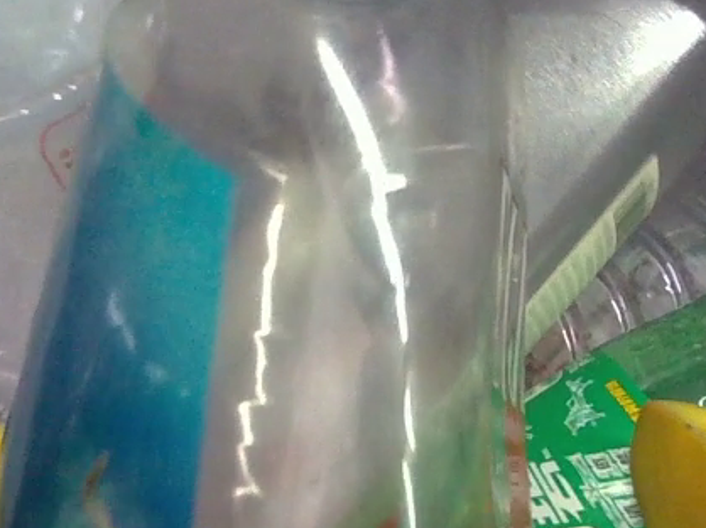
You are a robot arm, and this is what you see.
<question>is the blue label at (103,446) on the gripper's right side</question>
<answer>No</answer>
